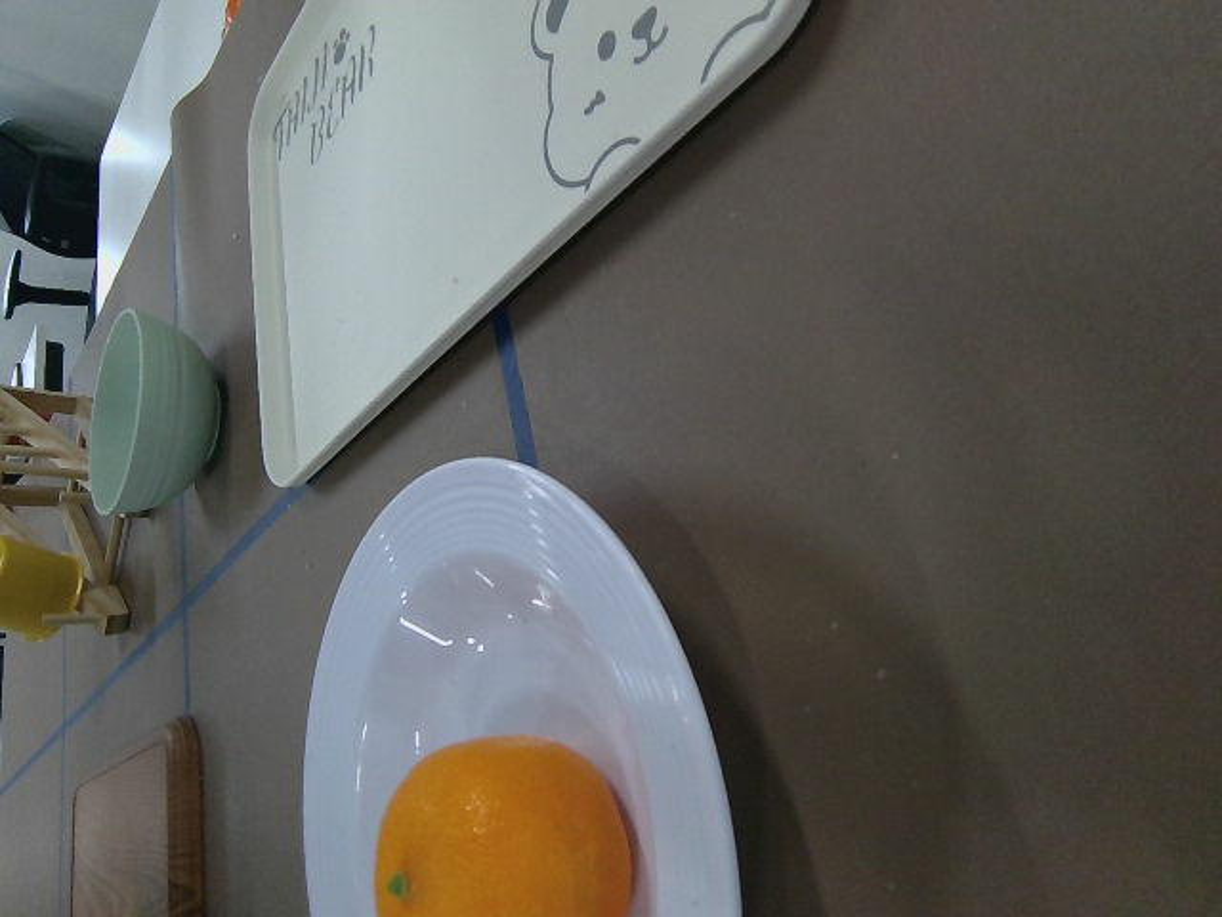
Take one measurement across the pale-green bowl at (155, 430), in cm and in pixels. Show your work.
Physical size ~ 11.5 cm
Opposite edges: (145, 508), (167, 326)
Apparent size = sqrt((167 - 145)**2 + (508 - 326)**2) = 183 px
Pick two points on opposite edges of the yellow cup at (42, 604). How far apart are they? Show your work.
Physical size ~ 7.1 cm
Opposite edges: (42, 549), (42, 639)
Apparent size = 639 - 549 = 90 px
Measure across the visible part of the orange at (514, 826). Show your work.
Physical size ~ 6.6 cm
Opposite edges: (382, 826), (625, 826)
Apparent size = 625 - 382 = 243 px
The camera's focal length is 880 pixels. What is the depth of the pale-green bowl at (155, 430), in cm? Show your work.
Depth = focal length * physical size / apparent size = 880 * 11.5 / 183 = 55.3 cm
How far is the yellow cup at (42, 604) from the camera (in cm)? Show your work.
Depth = focal length * physical size / apparent size = 880 * 7.1 / 90 = 69.4 cm
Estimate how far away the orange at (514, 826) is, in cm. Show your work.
Depth = focal length * physical size / apparent size = 880 * 6.6 / 243 = 23.9 cm
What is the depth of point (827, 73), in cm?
22.9
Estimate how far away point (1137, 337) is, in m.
0.167
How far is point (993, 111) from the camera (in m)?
0.193
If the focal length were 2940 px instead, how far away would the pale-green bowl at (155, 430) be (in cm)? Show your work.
Depth = focal length * physical size / apparent size = 2940 * 11.5 / 183 = 184.8 cm
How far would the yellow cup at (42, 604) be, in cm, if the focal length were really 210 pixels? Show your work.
Depth = focal length * physical size / apparent size = 210 * 7.1 / 90 = 16.6 cm
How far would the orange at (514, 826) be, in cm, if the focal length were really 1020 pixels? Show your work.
Depth = focal length * physical size / apparent size = 1020 * 6.6 / 243 = 27.7 cm
